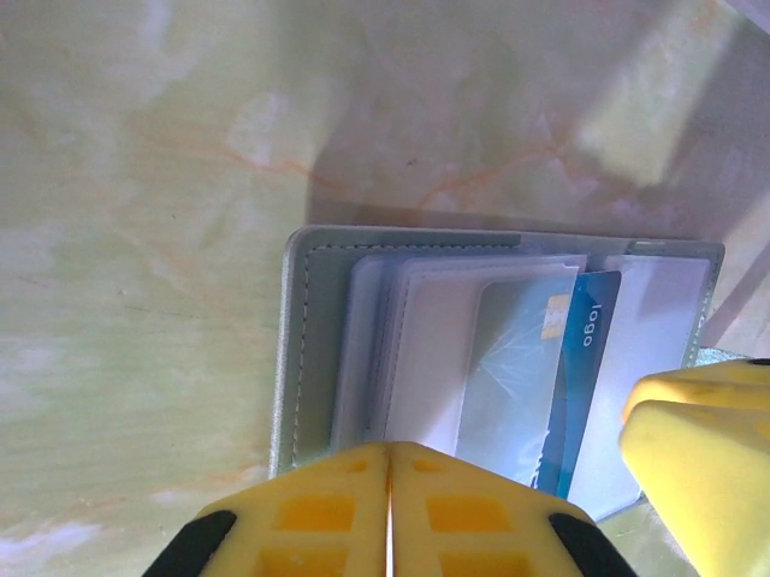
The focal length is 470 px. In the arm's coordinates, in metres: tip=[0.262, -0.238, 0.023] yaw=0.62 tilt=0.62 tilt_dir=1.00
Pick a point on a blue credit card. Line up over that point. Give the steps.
Blue credit card: pixel (594, 295)
Where the gripper would land: (390, 435)
Error right in the picture ≈ 0.065 m
Error up in the picture ≈ 0.019 m
Picture right, in the arm's axes = (cos(yaw), sin(yaw)) = (cos(0.62), sin(0.62)) = (0.814, 0.581)
Picture up, in the arm's axes = (-sin(yaw), cos(yaw)) = (-0.581, 0.814)
Move = error right × picture right + error up × picture up = 0.065 × (0.814, 0.581) + 0.019 × (-0.581, 0.814) = (0.042, 0.053) m
New position = tip + move = (0.262, -0.238) + (0.042, 0.053) = (0.304, -0.185) m
Length of the move = √(0.042² + 0.053²) = 0.068 m
Already lined up (within 0.02 m)? 0.068 ≥ 0.02, so no
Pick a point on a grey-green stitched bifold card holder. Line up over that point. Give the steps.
Grey-green stitched bifold card holder: pixel (321, 257)
Where the gripper would land: (390, 435)
Error right in the picture ≈ -0.012 m
Error up in the picture ≈ 0.037 m
Picture right, in the arm's axes = (cos(yaw), sin(yaw)) = (cos(0.62), sin(0.62)) = (0.814, 0.581)
Picture up, in the arm's axes = (-sin(yaw), cos(yaw)) = (-0.581, 0.814)
Move = error right × picture right + error up × picture up = -0.012 × (0.814, 0.581) + 0.037 × (-0.581, 0.814) = (-0.031, 0.023) m
New position = tip + move = (0.262, -0.238) + (-0.031, 0.023) = (0.231, -0.215) m
Length of the move = √((-0.031)² + 0.023²) = 0.039 m
Already lined up (within 0.02 m)? 0.039 ≥ 0.02, so no
